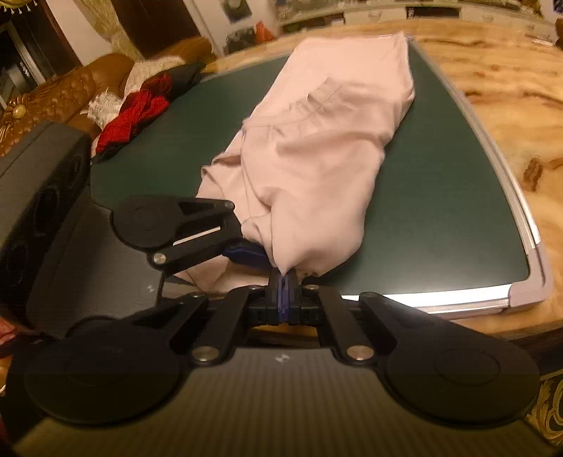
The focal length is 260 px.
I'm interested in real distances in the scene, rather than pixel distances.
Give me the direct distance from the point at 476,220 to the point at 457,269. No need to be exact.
5 centimetres
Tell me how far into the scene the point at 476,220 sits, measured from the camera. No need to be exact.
16 centimetres
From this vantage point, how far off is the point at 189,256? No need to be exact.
13 centimetres
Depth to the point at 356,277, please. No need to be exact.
17 centimetres
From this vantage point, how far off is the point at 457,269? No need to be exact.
14 centimetres
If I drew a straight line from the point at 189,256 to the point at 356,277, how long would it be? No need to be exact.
11 centimetres
